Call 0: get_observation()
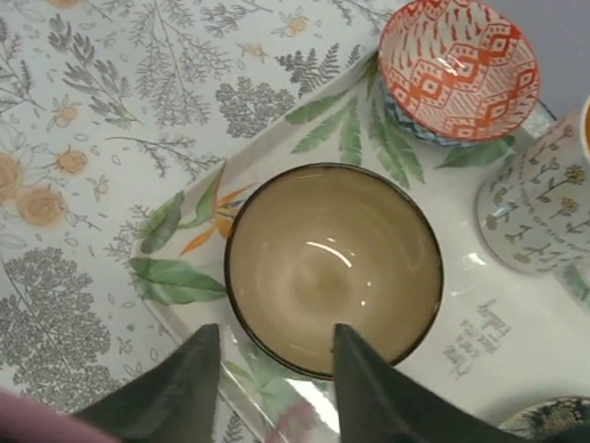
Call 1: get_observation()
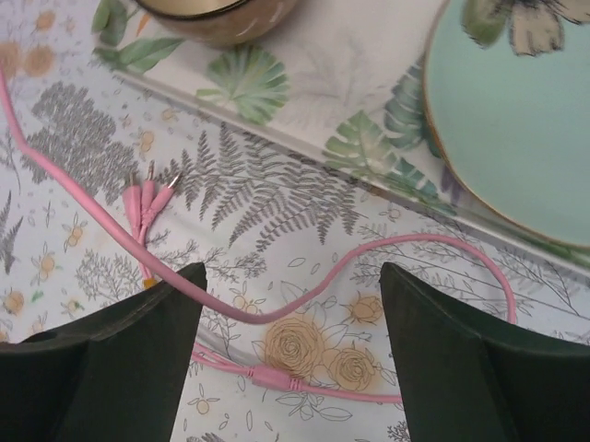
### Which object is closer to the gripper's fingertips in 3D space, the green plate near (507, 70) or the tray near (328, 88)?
the tray

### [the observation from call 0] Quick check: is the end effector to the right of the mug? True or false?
false

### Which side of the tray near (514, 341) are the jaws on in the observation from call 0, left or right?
left

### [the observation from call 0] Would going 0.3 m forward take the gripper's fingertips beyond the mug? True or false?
true

